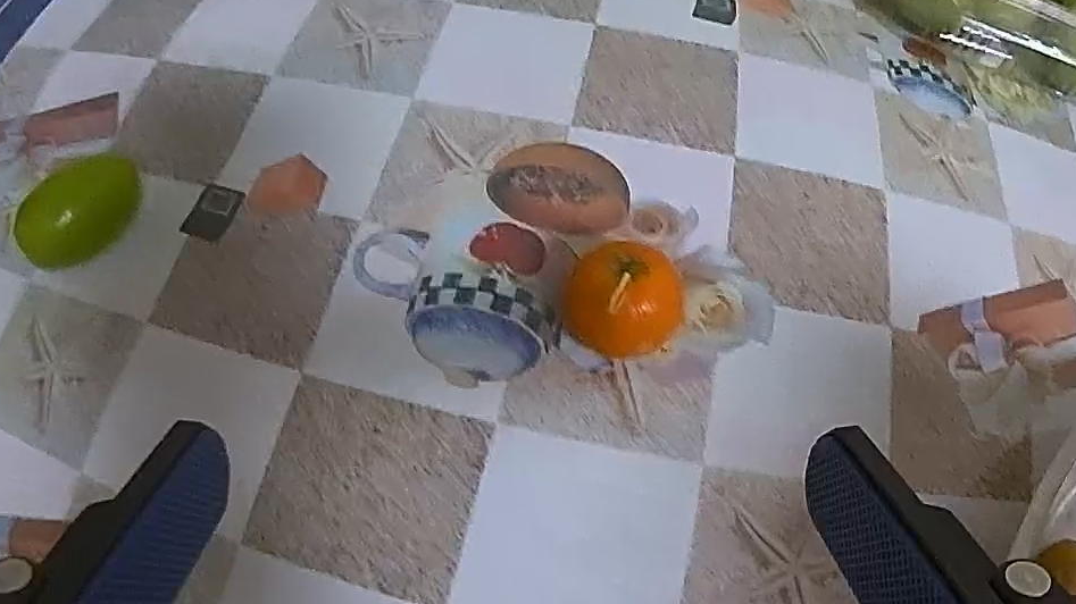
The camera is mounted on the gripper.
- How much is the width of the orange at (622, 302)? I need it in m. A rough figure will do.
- 0.04 m
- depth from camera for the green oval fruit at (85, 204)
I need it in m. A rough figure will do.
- 0.23 m
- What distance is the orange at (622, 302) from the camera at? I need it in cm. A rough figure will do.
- 20 cm
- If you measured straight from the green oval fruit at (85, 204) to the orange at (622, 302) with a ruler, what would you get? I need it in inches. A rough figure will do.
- 8 in
